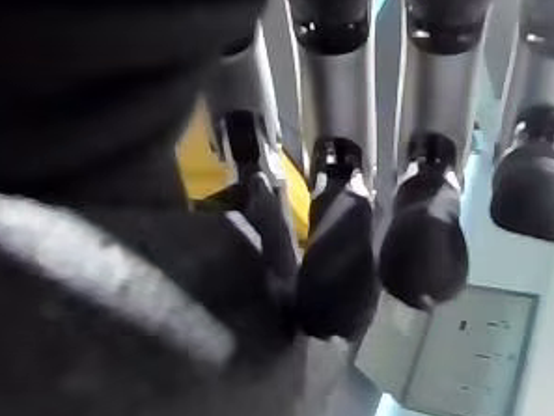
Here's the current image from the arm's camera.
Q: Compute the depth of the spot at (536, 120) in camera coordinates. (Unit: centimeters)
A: 12.9 cm from the camera.
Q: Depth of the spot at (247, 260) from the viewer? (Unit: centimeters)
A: 8.7 cm or so.
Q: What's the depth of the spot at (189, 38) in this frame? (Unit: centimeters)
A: 6.7 cm.
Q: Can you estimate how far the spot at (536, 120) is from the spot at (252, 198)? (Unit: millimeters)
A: Somewhere around 69 mm.
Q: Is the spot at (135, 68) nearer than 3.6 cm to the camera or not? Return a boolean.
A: false
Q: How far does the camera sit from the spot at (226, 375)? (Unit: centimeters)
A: About 8.2 cm.
